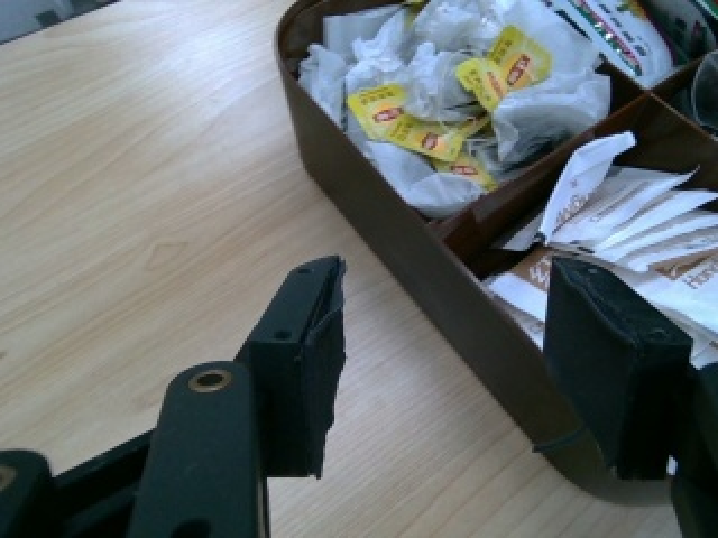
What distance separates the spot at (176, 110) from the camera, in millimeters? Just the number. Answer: 280
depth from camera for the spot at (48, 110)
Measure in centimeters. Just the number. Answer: 28.5
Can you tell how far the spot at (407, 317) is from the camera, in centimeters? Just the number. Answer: 21.4
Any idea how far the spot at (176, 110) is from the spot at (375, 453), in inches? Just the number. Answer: 8.4
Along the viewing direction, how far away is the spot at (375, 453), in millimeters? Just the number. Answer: 189
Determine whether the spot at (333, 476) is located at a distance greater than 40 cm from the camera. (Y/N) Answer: N.
